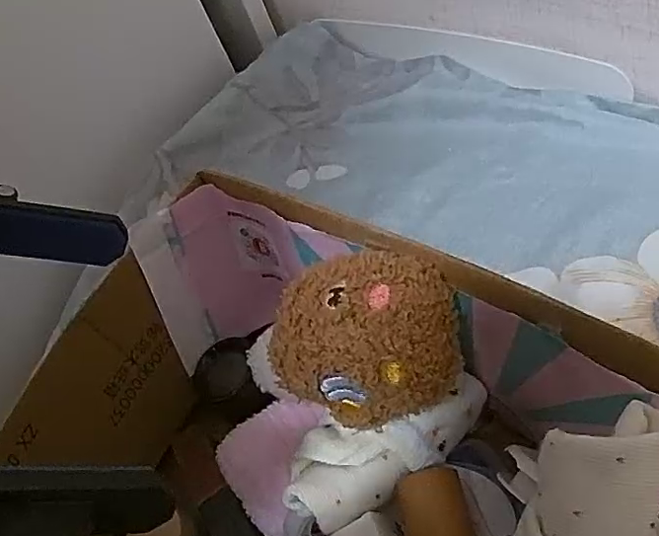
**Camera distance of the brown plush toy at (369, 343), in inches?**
7.6 in

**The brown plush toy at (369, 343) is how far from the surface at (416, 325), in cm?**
1.6 cm

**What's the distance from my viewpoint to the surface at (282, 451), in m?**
0.221 m

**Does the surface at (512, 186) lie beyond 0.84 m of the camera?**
no

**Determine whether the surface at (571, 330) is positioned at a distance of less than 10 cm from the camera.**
no

